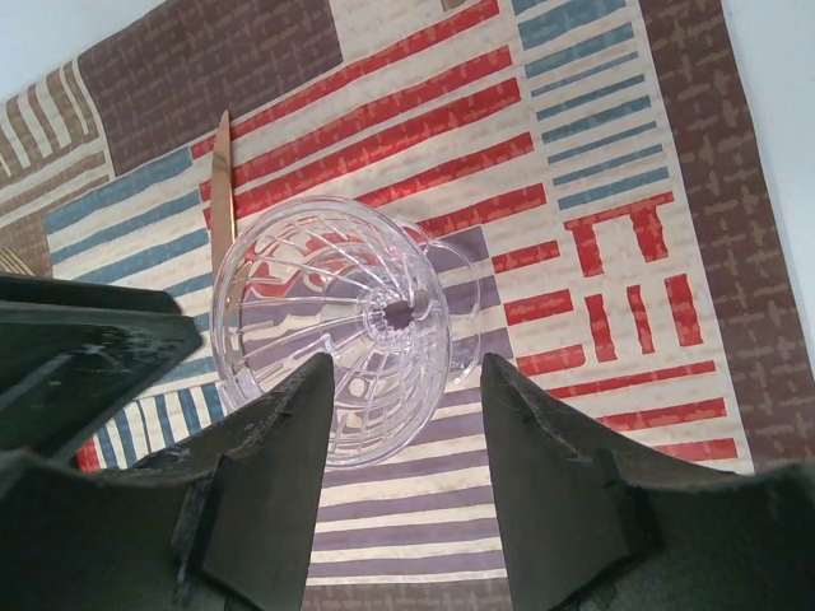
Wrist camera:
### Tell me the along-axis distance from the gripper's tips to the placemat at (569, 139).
approximately 4.8in

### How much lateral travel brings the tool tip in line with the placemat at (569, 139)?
right: 3.0in

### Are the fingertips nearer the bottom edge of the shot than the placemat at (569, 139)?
yes

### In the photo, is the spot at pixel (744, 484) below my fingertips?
yes

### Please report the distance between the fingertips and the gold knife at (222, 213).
approximately 8.0in

